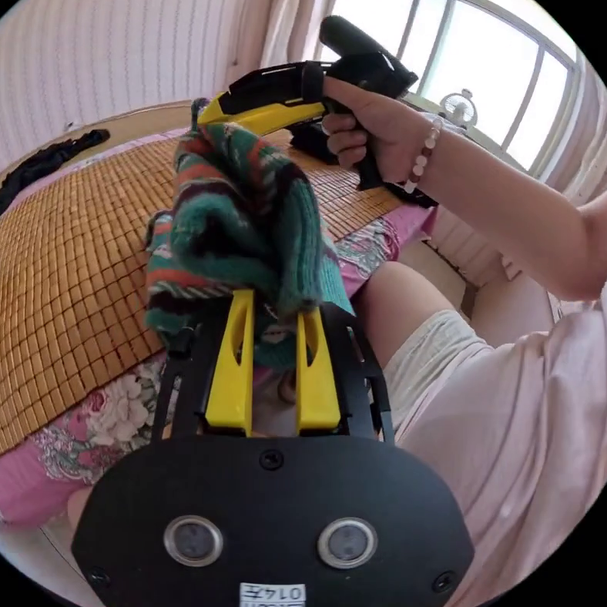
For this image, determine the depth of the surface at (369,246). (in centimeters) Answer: 53.1 cm
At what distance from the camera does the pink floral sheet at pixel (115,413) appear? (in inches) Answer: 7.9 in
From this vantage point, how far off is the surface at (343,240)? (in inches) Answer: 19.9 in
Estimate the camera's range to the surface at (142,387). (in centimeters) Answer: 23.4 cm
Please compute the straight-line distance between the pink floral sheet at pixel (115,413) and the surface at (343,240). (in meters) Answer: 0.554 m
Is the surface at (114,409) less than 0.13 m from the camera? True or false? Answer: false
